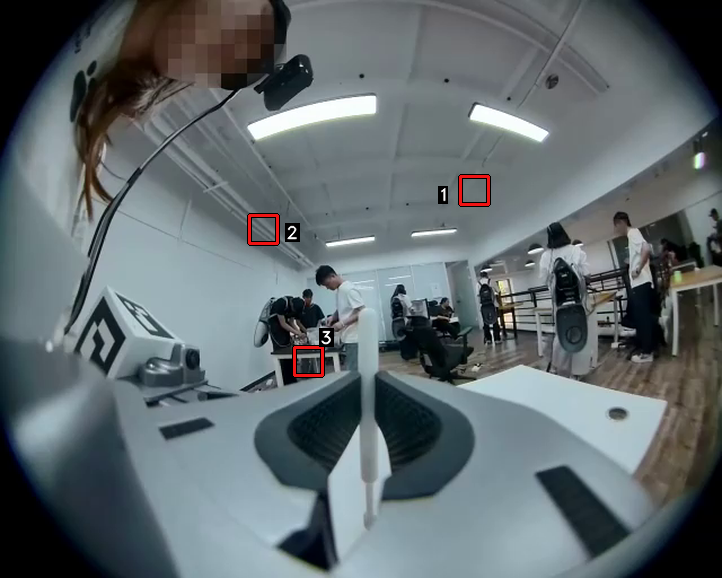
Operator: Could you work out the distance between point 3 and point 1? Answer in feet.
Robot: Approximately 17.7 feet
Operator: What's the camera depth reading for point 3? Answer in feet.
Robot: Approximately 8.9 feet
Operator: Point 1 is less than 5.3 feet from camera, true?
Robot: No
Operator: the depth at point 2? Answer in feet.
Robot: Approximately 8.7 feet
